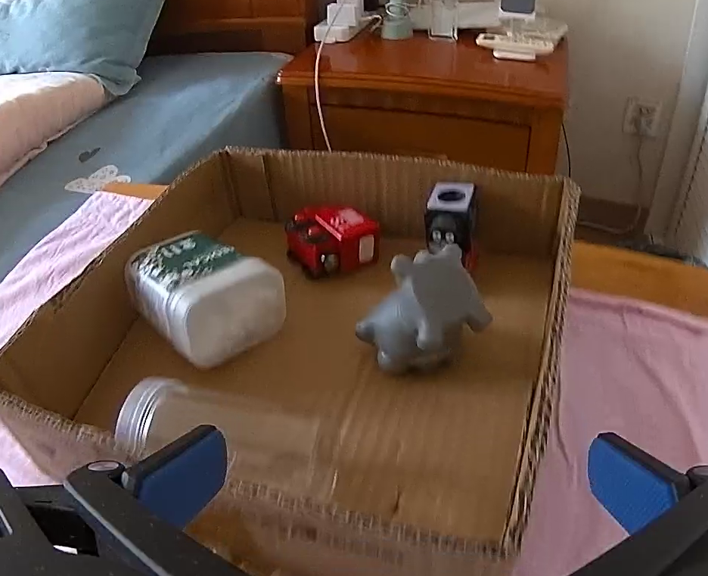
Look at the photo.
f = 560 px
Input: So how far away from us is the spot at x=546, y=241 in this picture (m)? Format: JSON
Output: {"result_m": 0.348}
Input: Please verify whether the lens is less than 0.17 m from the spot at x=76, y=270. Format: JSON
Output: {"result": false}
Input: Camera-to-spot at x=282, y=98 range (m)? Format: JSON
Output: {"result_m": 0.963}
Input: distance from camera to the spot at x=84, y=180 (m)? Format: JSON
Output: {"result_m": 0.712}
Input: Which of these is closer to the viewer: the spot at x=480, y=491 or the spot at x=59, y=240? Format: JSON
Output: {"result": "spot at x=480, y=491"}
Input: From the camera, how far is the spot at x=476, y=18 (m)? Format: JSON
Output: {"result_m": 0.977}
